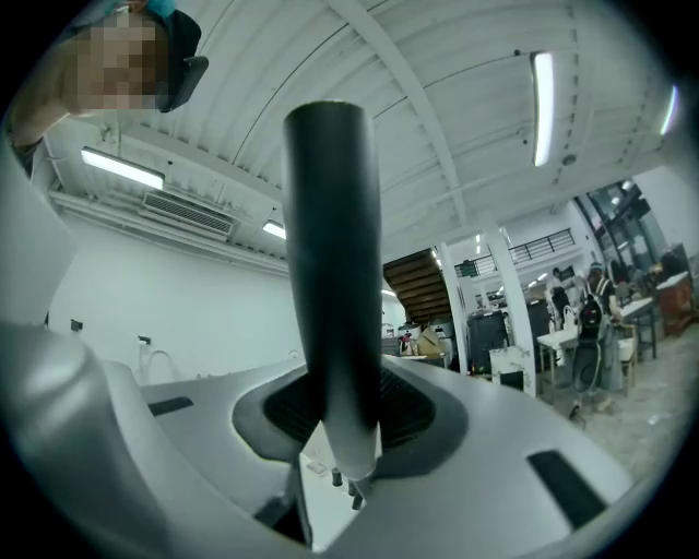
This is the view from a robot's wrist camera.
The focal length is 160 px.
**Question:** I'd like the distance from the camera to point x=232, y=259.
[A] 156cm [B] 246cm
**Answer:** B

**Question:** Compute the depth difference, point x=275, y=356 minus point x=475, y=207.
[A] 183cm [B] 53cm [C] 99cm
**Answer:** B

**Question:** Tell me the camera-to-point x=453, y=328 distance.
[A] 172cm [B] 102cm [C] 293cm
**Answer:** C

